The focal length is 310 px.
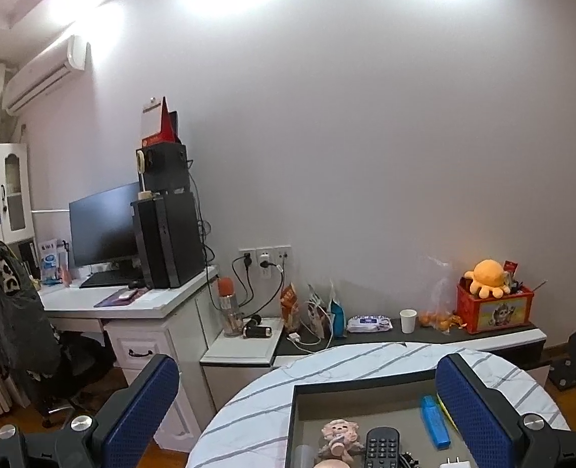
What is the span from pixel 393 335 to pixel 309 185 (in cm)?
74.7

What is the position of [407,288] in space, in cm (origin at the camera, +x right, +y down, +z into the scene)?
(54.8, 24.1, 133.8)

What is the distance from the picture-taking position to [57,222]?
163.4 centimetres

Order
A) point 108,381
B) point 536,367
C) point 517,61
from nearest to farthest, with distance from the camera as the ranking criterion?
point 536,367
point 517,61
point 108,381

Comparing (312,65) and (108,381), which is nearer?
(312,65)

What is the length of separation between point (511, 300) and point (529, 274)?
0.341m

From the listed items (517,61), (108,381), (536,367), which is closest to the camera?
(536,367)

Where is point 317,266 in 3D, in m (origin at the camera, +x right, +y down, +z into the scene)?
(0.135, 0.148, 1.402)

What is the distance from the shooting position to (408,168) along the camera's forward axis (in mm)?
1275

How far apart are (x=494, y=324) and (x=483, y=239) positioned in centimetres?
40.4

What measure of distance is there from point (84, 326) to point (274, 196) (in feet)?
3.271

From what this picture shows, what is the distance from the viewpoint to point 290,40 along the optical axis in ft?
4.181

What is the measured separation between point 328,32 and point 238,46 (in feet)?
1.429

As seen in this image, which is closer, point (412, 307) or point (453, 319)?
point (453, 319)

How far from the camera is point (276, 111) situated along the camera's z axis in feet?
4.370

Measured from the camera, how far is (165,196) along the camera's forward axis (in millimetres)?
1137

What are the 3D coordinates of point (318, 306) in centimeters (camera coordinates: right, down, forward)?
(12.6, 30.1, 127.5)

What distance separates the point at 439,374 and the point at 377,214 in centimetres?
127.9

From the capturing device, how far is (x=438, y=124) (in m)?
1.224

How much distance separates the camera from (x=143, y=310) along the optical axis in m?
0.964

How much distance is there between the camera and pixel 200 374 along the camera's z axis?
1.134 meters

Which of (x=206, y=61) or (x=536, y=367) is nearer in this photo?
(x=536, y=367)

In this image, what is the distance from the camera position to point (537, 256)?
3.959 feet
